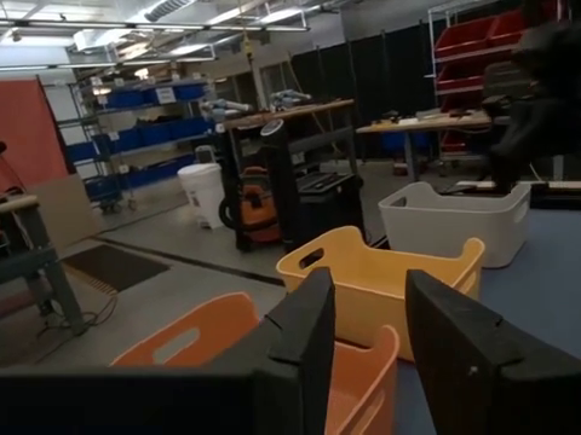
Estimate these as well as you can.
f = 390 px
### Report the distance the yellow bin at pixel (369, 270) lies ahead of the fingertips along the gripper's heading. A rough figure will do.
37 cm.

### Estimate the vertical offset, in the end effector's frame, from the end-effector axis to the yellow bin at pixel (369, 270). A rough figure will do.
Down 18 cm.

